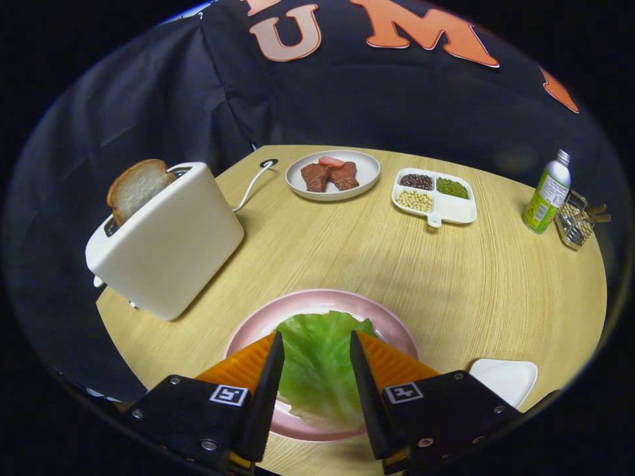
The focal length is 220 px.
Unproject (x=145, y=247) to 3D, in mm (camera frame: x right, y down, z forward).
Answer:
(-194, 10, 189)

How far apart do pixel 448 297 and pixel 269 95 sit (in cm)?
100.0

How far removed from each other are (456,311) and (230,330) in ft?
0.92

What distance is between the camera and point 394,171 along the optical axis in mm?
448

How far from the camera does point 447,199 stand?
330mm

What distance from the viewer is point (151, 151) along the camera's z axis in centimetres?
62.9

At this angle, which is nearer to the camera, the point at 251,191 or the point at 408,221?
the point at 408,221

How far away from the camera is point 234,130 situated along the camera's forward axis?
33.69 inches

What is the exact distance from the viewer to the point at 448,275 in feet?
0.80

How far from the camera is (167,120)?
2.065 feet

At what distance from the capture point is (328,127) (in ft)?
2.33

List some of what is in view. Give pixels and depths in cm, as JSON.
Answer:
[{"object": "greens", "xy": [317, 357], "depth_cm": 17.0}, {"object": "pink plate", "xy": [397, 330], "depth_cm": 18.3}]

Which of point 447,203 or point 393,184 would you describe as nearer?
point 447,203

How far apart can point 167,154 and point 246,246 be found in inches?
30.76

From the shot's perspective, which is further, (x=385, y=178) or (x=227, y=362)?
(x=385, y=178)

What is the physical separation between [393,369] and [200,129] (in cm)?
108.7

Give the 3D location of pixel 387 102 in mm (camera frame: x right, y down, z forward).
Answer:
(206, -464, 501)

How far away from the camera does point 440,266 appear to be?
0.839 ft
